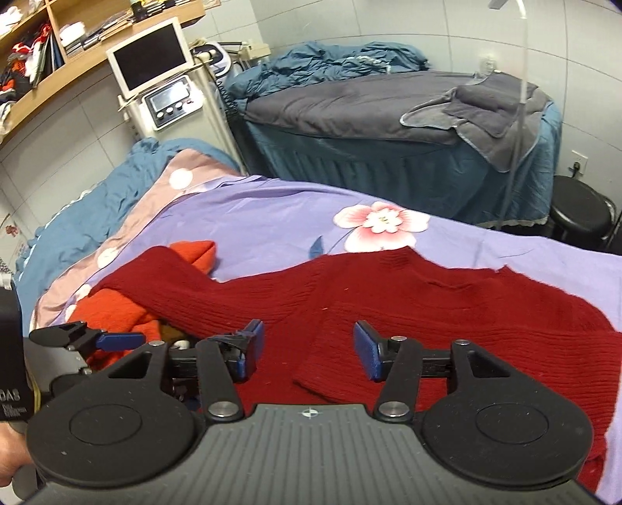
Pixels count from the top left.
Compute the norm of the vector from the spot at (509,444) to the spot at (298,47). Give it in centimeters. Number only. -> 184.0
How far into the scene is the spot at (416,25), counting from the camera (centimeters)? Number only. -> 107.8
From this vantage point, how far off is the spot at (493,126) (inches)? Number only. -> 23.5
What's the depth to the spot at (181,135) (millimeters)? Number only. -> 1047
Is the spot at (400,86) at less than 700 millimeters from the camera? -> No
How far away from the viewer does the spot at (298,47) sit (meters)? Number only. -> 1.369
